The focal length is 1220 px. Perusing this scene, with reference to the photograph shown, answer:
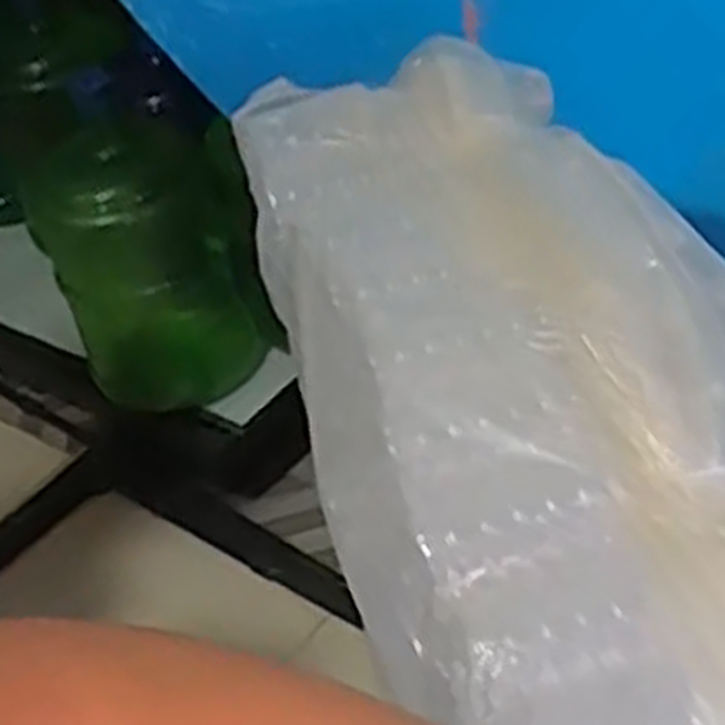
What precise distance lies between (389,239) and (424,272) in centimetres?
3.7

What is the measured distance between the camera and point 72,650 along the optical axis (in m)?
0.334

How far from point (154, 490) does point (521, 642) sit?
1.555 m

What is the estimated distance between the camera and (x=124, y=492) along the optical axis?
6.496ft

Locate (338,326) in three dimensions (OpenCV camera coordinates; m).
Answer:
(-0.012, -0.018, 0.664)

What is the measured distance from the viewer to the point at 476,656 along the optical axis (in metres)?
0.475

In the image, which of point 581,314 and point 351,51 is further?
point 351,51

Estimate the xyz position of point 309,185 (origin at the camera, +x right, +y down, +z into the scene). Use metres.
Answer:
(-0.031, -0.106, 0.765)

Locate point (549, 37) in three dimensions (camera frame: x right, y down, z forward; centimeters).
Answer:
(16.4, -27.9, 109.0)

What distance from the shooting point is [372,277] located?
0.663 metres

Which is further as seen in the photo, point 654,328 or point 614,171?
point 614,171

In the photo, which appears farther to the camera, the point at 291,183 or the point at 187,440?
the point at 187,440

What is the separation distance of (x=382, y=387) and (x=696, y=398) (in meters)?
0.148

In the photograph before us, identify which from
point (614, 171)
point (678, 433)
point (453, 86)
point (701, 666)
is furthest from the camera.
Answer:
point (453, 86)

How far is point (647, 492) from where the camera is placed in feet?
1.685

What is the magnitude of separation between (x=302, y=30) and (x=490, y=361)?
82.5cm

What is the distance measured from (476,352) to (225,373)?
1.353 meters

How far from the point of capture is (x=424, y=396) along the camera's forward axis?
1.917ft

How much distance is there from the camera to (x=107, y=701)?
12.55 inches

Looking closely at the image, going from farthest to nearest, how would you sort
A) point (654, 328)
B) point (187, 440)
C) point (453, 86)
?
point (187, 440)
point (453, 86)
point (654, 328)

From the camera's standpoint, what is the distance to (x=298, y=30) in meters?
1.338

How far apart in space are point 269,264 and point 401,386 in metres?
0.237

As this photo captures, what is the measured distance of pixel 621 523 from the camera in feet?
1.665
